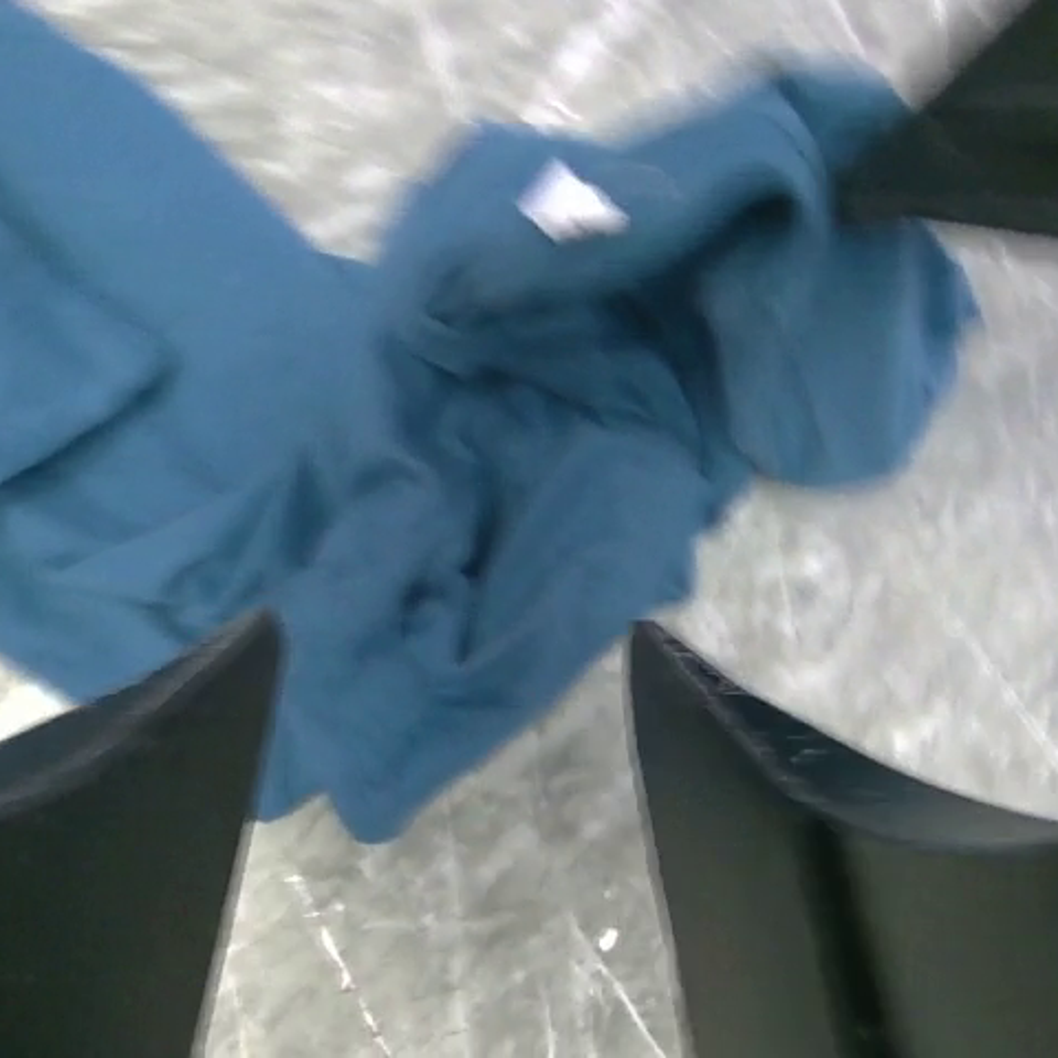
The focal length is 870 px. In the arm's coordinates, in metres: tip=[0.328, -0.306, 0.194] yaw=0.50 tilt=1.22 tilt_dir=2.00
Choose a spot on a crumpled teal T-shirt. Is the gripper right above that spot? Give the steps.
Crumpled teal T-shirt: at (510, 441)
Going straight down, the gripper lands at: (381, 726)
Gap right in the picture ≈ 0.042 m
Gap up in the picture ≈ 0.107 m
Picture right, in the arm's axes = (cos(yaw), sin(yaw)) = (cos(0.50), sin(0.50)) = (0.878, 0.479)
Picture up, in the arm's axes = (-sin(yaw), cos(yaw)) = (-0.479, 0.878)
Move = gap right · picture right + gap up · picture up = 0.042 · (0.878, 0.479) + 0.107 · (-0.479, 0.878) = (-0.014, 0.114) m
Goal = tip + move = (0.328, -0.306) + (-0.014, 0.114) = (0.314, -0.192) m
Distance to move = √((-0.014)² + 0.114²) = 0.115 m
Lined up (within 0.02 m)? 0.115 ≥ 0.02, so no
